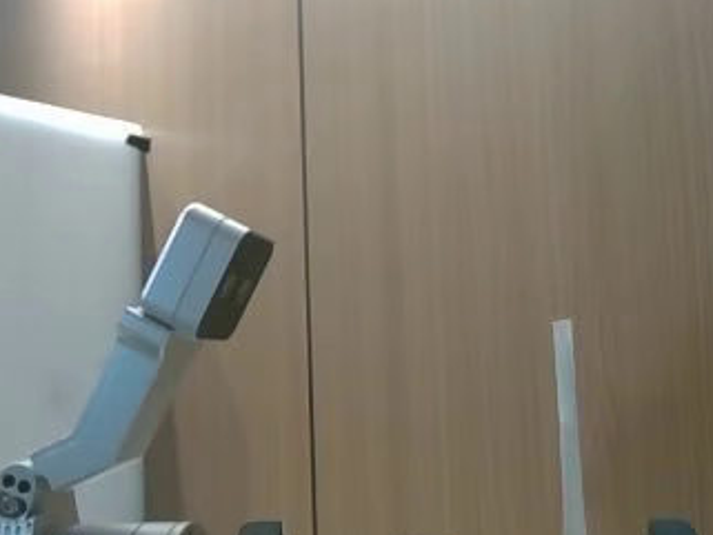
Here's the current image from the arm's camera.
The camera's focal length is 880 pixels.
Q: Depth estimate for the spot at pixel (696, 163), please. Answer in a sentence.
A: The depth is 52.0cm.
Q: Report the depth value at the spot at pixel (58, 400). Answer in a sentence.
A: The camera is 105.7cm from the spot at pixel (58, 400).
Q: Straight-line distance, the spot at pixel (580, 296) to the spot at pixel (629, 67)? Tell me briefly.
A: approx 15.1cm
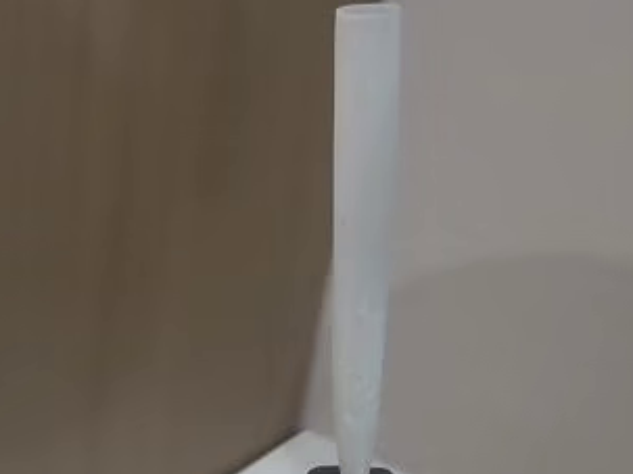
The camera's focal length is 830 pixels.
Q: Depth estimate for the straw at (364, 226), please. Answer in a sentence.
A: The depth is 15.9cm.
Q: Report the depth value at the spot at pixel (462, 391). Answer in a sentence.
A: The camera is 68.9cm from the spot at pixel (462, 391).
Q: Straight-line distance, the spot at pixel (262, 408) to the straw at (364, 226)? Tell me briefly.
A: approx 55.9cm
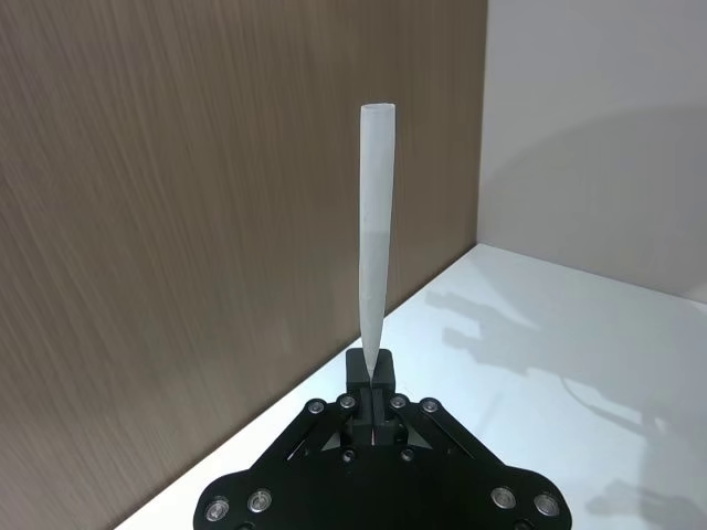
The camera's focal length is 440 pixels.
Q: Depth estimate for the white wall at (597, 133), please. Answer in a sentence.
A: The depth is 54.6cm.
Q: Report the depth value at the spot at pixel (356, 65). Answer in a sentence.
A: The camera is 42.2cm from the spot at pixel (356, 65).
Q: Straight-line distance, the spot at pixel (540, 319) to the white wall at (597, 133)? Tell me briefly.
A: approx 24.7cm
